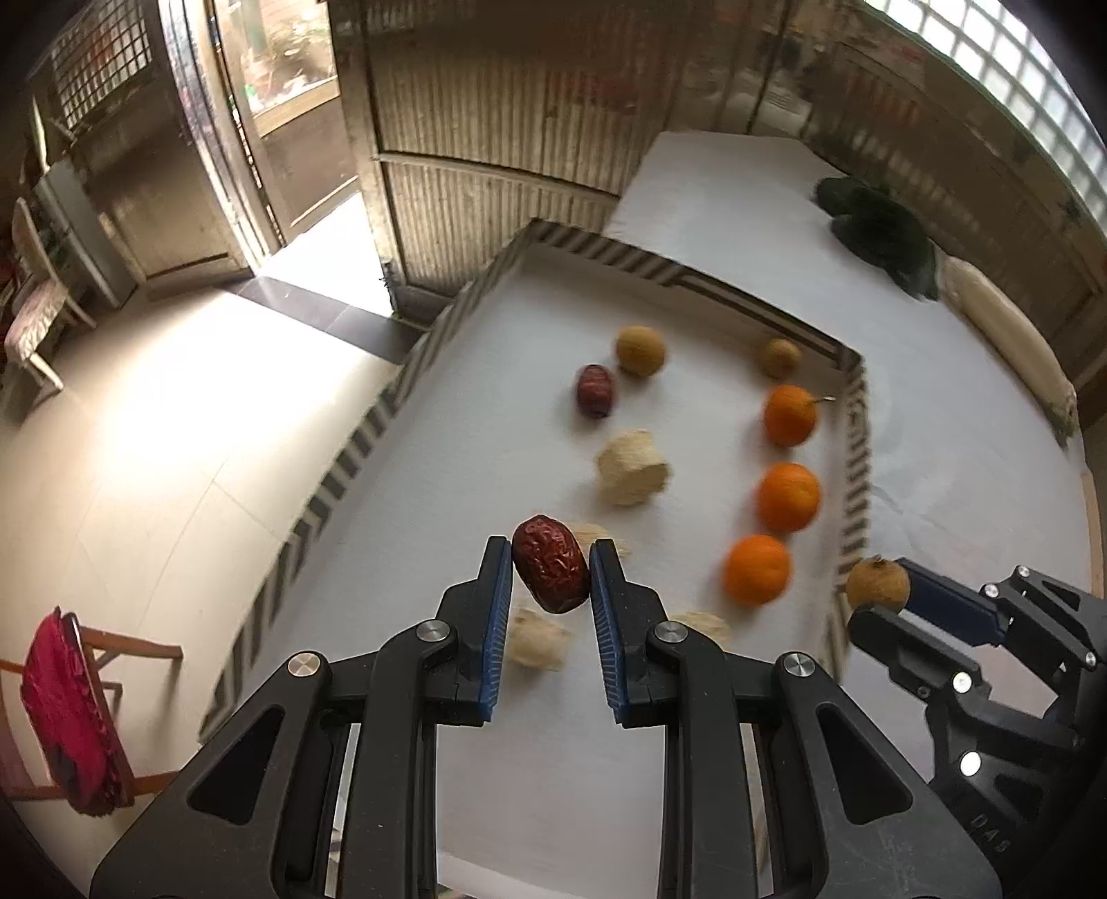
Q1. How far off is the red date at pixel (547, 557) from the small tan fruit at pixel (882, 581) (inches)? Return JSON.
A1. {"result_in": 4.4}

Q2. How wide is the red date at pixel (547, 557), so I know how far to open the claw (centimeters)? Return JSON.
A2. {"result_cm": 1.8}

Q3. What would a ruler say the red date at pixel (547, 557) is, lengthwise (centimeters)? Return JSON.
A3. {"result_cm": 2.8}

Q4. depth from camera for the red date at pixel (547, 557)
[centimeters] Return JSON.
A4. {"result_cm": 11.4}

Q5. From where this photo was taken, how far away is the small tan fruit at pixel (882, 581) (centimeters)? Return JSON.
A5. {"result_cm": 10.5}

